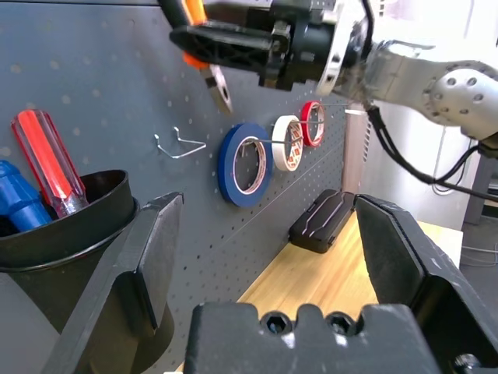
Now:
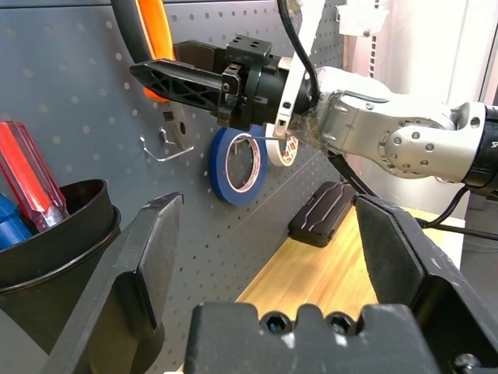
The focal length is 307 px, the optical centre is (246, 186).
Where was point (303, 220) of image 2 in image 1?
[303, 226]
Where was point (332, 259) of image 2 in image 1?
[332, 265]
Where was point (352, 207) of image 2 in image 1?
[352, 214]
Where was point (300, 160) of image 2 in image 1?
[303, 167]
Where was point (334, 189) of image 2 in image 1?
[334, 197]
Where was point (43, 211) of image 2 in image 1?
[64, 198]
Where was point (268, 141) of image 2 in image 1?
[274, 145]
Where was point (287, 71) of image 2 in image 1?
moved
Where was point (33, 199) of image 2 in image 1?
[56, 185]
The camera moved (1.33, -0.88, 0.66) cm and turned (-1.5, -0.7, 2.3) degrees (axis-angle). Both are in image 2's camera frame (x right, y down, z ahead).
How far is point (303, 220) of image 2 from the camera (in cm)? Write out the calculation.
In image 1: (303, 226)
Lens distortion: small
Corrected for the turn = (303, 226) rotated by (1.5, 0.7, -2.3) degrees = (308, 216)
Shift in x = 308 - 303 = 5 px, too small to triangulate
Depth ~ 60.4 cm
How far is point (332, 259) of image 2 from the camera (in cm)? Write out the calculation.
In image 1: (332, 265)
Lens distortion: small
Corrected for the turn = (332, 265) rotated by (1.5, 0.7, -2.3) degrees = (338, 253)
Shift in x = 338 - 332 = 6 px, too small to triangulate
Depth ~ 54.1 cm
